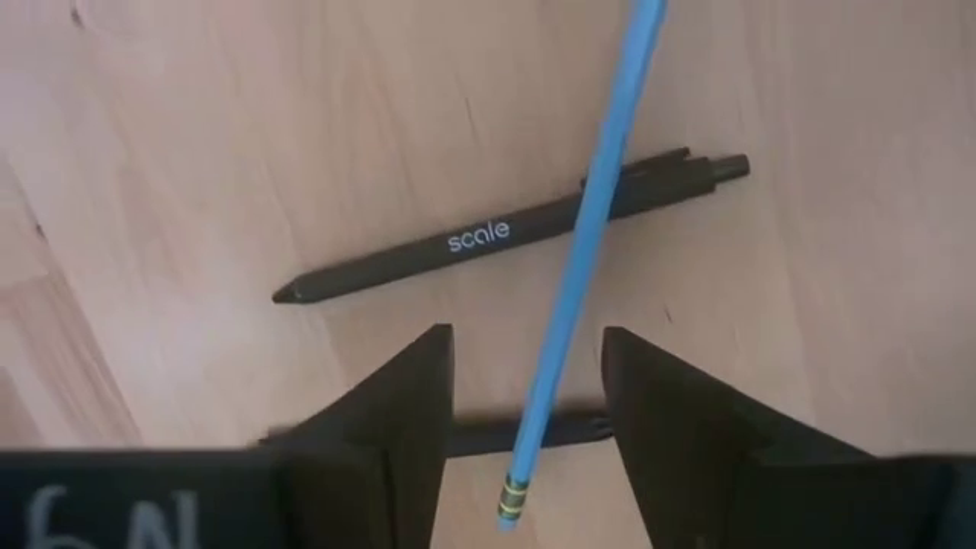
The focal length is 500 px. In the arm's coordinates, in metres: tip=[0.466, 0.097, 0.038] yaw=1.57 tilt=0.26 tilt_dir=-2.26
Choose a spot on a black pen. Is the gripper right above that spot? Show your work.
Black pen: pixel (504, 229)
Where the gripper would land: (549, 304)
Error right in the picture ≈ -0.013 m
Error up in the picture ≈ 0.024 m
Picture right, in the arm's axes = (cos(yaw), sin(yaw)) = (cos(1.57), sin(1.57)) = (0.001, 1.000)
Picture up, in the arm's axes = (-sin(yaw), cos(yaw)) = (-1.000, 0.001)
Move = error right × picture right + error up × picture up = -0.013 × (0.001, 1.000) + 0.024 × (-1.000, 0.001) = (-0.024, -0.013) m
Goal = tip + move = (0.466, 0.097) + (-0.024, -0.013) = (0.442, 0.084) m
Distance to move = √((-0.024)² + (-0.013)²) = 0.027 m
Lined up (within 0.02 m)? 0.027 ≥ 0.02, so no
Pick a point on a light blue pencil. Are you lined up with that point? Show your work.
Light blue pencil: pixel (587, 250)
Where the gripper would land: (549, 304)
Error right in the picture ≈ 0.011 m
Error up in the picture ≈ 0.019 m
Picture right, in the arm's axes = (cos(yaw), sin(yaw)) = (cos(1.57), sin(1.57)) = (0.001, 1.000)
Picture up, in the arm's axes = (-sin(yaw), cos(yaw)) = (-1.000, 0.001)
Move = error right × picture right + error up × picture up = 0.011 × (0.001, 1.000) + 0.019 × (-1.000, 0.001) = (-0.019, 0.011) m
Goal = tip + move = (0.466, 0.097) + (-0.019, 0.011) = (0.447, 0.108) m
Distance to move = √((-0.019)² + 0.011²) = 0.022 m
Lined up (within 0.02 m)? 0.022 ≥ 0.02, so no
